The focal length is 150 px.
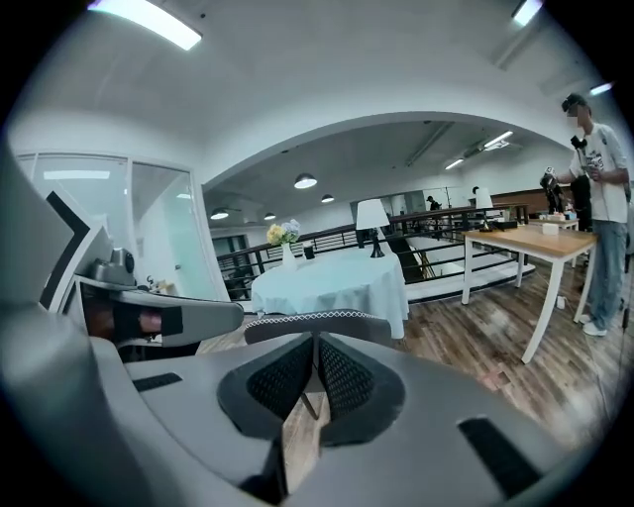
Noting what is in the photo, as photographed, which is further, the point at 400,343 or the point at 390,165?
the point at 390,165

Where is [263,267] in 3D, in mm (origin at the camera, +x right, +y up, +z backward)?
(-735, -148, -1961)

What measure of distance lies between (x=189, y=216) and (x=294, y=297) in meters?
2.273

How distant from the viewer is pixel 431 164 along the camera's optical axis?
434.2 cm

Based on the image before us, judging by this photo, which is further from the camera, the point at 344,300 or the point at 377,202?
the point at 377,202

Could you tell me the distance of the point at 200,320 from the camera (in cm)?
8.2

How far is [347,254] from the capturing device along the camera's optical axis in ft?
3.995

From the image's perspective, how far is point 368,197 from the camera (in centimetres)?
525.7

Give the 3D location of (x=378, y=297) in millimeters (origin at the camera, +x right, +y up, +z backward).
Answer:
(265, -175, -605)

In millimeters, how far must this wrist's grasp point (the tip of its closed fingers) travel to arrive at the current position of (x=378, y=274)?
596

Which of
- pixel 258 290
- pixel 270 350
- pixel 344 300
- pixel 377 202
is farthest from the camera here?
pixel 377 202

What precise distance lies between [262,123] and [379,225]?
1.964 metres

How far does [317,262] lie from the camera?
1130mm

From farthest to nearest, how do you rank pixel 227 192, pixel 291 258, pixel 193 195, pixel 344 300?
1. pixel 227 192
2. pixel 193 195
3. pixel 291 258
4. pixel 344 300

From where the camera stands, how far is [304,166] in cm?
424.7

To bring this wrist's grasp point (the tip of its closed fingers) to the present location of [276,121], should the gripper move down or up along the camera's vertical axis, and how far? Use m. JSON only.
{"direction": "up", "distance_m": 1.722}

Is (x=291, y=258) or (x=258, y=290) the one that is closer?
(x=258, y=290)

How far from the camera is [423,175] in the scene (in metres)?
4.572

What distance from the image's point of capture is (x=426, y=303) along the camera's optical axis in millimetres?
1400

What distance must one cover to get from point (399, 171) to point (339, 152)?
2.705 meters

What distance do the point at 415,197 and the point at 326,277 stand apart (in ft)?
19.714

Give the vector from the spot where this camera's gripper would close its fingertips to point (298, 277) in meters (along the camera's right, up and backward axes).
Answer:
(-0.097, -0.065, -0.728)

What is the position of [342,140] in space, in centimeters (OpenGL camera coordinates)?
(64.0, 298.7, -322.7)

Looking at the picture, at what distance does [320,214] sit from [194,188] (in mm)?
4723

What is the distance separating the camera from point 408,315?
1.320 meters

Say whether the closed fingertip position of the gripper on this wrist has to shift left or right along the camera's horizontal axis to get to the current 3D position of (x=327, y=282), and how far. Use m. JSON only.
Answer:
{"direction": "right", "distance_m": 0.054}

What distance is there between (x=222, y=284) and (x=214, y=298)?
24.9cm
